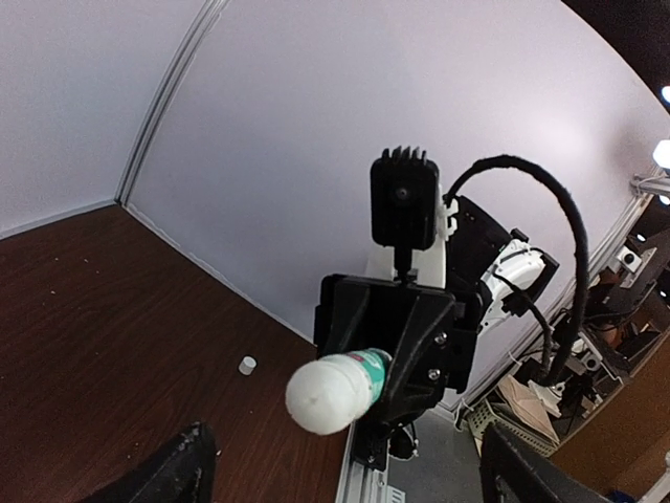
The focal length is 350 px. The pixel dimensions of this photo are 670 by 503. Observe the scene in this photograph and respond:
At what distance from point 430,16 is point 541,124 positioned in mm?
313

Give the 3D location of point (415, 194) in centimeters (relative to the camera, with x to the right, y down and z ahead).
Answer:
(3.6, -3.5, 17.7)

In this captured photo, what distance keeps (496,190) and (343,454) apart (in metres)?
0.57

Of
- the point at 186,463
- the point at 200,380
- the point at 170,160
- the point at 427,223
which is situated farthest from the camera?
the point at 170,160

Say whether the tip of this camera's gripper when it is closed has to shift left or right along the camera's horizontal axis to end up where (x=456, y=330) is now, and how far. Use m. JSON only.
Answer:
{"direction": "right", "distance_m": 0.064}

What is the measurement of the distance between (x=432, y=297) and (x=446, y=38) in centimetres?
63.5

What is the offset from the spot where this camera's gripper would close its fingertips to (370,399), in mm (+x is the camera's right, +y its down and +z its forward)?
(7, -9, 15)

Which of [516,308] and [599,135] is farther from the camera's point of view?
[599,135]

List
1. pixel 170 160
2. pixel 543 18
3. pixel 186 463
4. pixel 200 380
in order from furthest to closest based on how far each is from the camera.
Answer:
1. pixel 170 160
2. pixel 543 18
3. pixel 200 380
4. pixel 186 463

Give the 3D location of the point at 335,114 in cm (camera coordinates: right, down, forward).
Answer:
(-1.7, -29.6, 66.6)

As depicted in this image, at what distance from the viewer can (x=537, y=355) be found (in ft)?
2.39

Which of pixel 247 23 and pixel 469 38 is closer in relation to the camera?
pixel 469 38

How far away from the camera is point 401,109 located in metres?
0.64

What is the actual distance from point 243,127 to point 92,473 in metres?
0.68

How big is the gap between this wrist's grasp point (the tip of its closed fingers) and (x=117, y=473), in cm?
38.1

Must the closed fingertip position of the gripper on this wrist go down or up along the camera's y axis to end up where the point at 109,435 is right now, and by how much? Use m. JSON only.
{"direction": "down", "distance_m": 0.157}

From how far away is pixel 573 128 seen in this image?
1.945ft

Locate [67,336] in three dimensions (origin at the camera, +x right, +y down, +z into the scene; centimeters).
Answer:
(-39.7, 10.6, 39.2)

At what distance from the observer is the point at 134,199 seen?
786 millimetres

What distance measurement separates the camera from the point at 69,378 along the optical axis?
13.67 inches

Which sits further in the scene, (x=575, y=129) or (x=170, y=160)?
(x=170, y=160)

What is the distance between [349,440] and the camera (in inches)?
22.31

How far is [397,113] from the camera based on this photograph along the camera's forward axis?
0.65m

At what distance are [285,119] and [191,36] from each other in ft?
1.02

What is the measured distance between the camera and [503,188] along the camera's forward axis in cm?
65.9

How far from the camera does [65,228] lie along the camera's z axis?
54.7 cm

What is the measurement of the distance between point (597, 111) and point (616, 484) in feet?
8.07
